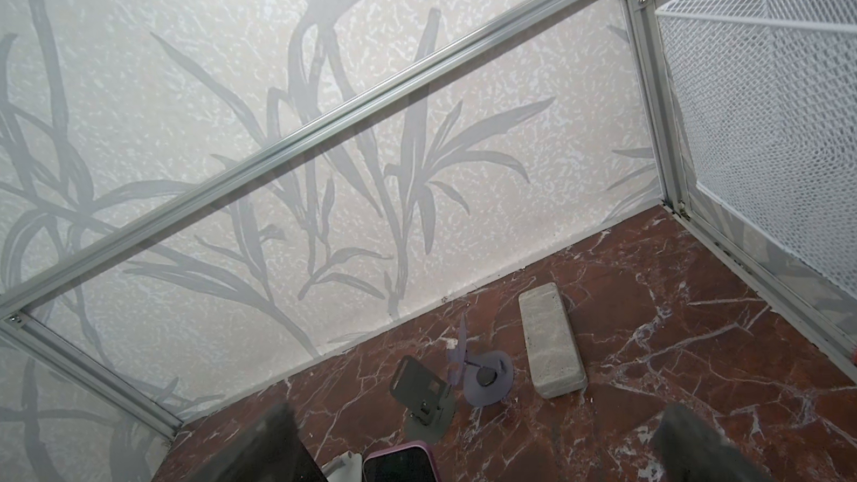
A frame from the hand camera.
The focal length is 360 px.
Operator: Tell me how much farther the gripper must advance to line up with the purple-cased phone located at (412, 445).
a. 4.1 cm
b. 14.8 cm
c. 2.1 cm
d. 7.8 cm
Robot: b
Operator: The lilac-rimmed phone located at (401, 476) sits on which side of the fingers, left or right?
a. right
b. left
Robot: b
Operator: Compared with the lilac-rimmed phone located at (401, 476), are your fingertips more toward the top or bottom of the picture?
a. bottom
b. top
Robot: b
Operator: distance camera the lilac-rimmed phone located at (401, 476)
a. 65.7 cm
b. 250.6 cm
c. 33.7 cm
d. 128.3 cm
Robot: c
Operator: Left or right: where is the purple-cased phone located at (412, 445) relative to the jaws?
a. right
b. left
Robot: b
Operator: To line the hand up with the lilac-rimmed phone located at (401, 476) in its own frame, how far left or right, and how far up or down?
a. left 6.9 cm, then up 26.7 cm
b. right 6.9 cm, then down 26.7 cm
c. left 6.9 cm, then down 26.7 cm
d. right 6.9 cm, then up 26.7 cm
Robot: c
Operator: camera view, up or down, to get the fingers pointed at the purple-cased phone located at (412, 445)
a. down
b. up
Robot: a
